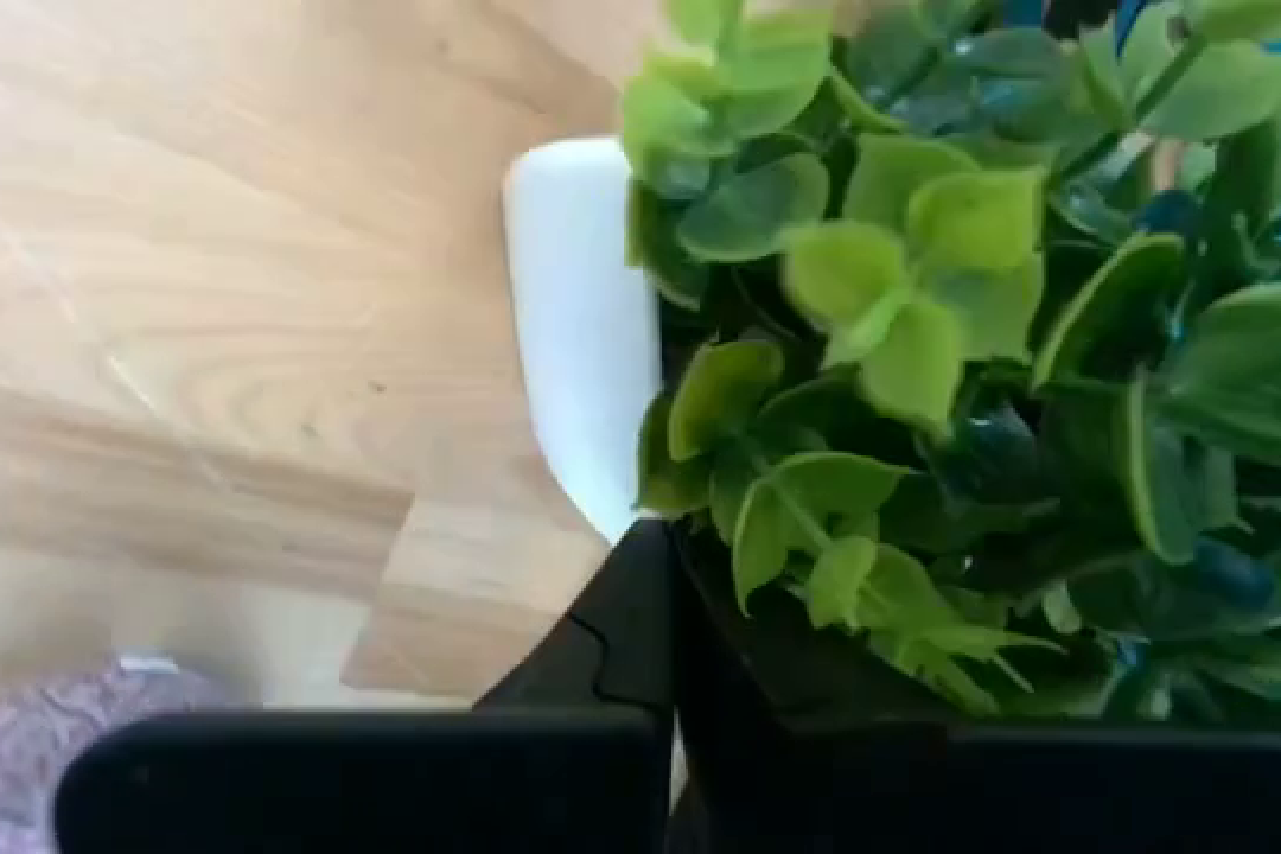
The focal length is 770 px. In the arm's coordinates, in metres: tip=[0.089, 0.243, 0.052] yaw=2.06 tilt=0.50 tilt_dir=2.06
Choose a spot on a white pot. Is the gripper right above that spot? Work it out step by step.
White pot: at (584, 333)
Where the gripper would land: (498, 409)
Offset right in the image ≈ 0.015 m
Offset up in the image ≈ 0.018 m
Image right, in the arm's axes = (cos(yaw), sin(yaw)) = (cos(2.06), sin(2.06)) = (-0.470, 0.883)
Image up, in the arm's axes = (-sin(yaw), cos(yaw)) = (-0.883, -0.470)
Move = offset right × image right + offset up × image up = 0.015 × (-0.470, 0.883) + 0.018 × (-0.883, -0.470) = (-0.023, 0.005) m
Goal = tip + move = (0.089, 0.243) + (-0.023, 0.005) = (0.066, 0.248) m
Distance to move = √((-0.023)² + 0.005²) = 0.024 m
Lined up (within 0.02 m)? 0.024 ≥ 0.02, so no
